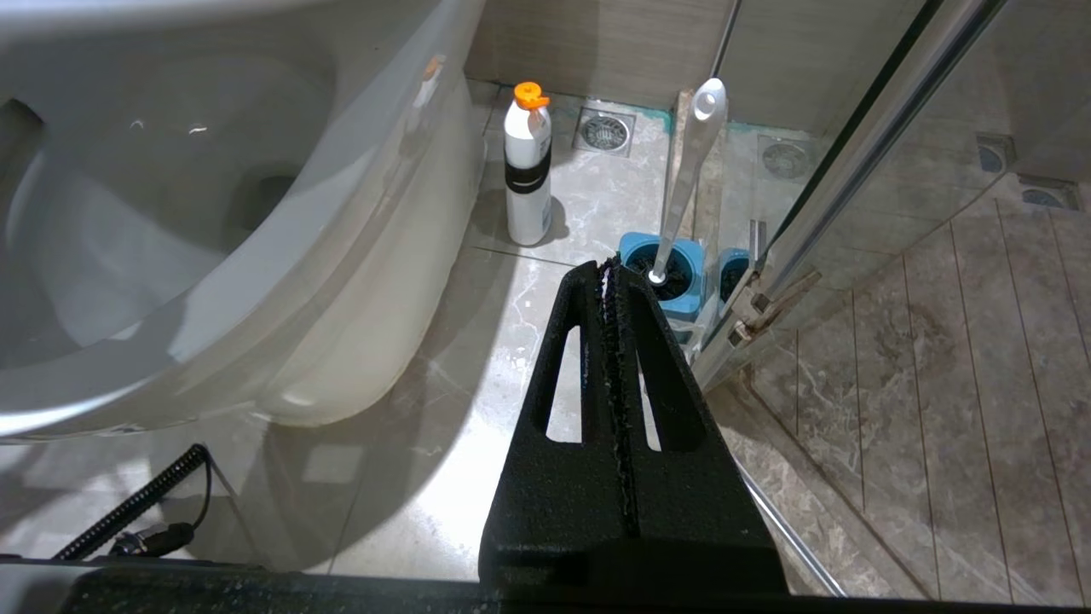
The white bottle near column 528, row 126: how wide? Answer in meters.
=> 0.055
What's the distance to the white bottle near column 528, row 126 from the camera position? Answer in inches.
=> 25.0
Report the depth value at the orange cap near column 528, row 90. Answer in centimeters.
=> 61.1
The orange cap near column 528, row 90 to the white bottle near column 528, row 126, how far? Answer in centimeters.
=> 4.0
